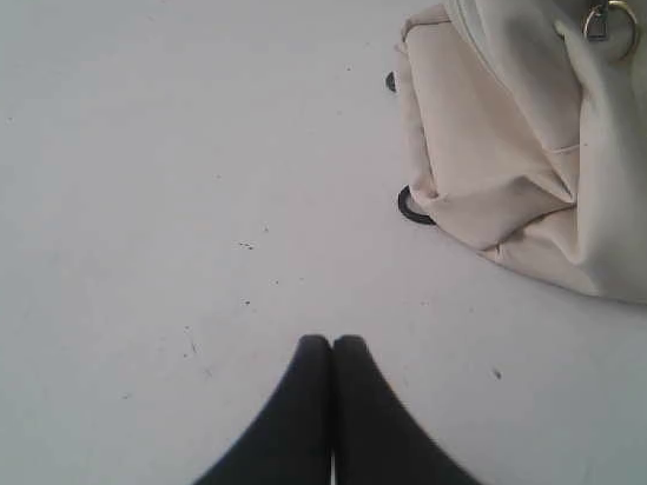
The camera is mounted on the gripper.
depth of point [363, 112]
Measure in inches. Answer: Roughly 16.5 in
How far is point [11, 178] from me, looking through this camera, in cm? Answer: Roughly 38.3 cm
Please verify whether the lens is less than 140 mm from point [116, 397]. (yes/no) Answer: No
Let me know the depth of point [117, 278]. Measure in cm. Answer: Roughly 31.6 cm
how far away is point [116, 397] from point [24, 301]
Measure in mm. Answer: Roughly 85 mm
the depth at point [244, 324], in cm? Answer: Roughly 29.0 cm
